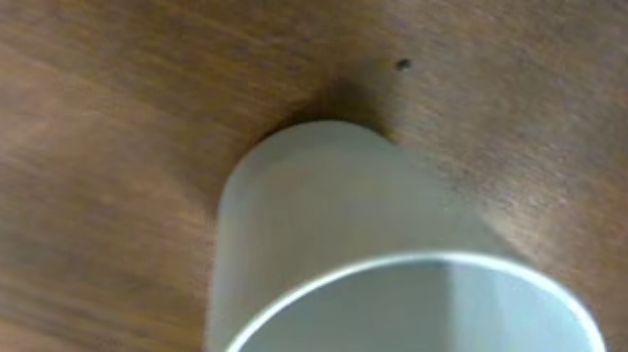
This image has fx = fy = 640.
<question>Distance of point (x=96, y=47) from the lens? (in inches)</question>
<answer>around 6.3 inches</answer>
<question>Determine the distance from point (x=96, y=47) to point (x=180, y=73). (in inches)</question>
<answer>around 0.9 inches</answer>
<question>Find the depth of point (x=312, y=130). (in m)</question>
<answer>around 0.177 meters</answer>
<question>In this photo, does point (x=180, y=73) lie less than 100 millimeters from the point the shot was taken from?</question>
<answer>no</answer>
